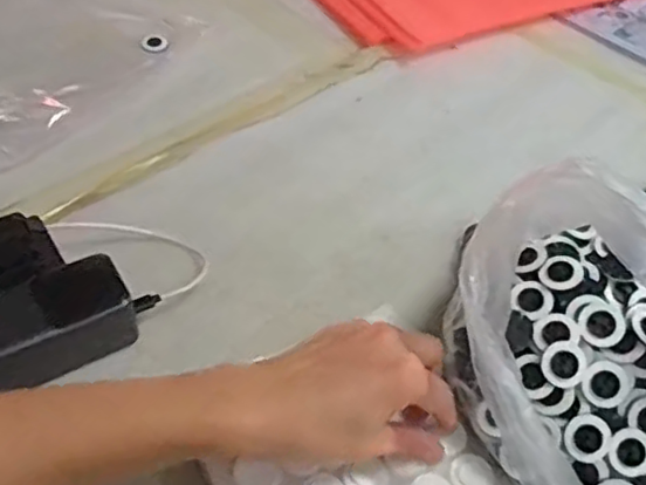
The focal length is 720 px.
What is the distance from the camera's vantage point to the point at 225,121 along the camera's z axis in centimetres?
68.9

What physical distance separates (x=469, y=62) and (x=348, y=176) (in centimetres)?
22.5

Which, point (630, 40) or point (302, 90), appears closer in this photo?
point (302, 90)

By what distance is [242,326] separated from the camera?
541 mm

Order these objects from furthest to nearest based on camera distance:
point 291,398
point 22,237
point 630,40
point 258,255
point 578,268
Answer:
point 630,40 > point 258,255 > point 22,237 > point 578,268 > point 291,398

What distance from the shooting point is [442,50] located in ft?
2.574

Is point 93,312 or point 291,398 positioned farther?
point 93,312

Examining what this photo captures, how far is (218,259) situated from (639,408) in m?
0.325

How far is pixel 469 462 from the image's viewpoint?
438 mm

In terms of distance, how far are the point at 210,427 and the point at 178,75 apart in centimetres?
45.9

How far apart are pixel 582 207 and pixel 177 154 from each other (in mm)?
372

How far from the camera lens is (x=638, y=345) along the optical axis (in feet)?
1.393

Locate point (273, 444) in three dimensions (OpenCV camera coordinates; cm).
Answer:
(-2.6, 10.4, 37.0)

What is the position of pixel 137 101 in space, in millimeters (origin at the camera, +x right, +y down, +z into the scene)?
(-181, -137, 700)

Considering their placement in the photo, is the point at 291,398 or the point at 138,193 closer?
the point at 291,398

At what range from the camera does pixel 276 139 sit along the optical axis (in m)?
0.680

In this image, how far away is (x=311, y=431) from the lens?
37.0 cm

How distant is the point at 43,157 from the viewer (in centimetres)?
63.6

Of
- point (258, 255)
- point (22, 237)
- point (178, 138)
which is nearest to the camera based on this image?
point (22, 237)

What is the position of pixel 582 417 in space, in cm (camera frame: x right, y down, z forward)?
(15.1, 10.2, 41.5)

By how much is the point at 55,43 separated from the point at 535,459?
637mm

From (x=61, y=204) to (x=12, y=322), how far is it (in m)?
0.161

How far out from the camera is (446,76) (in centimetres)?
77.0
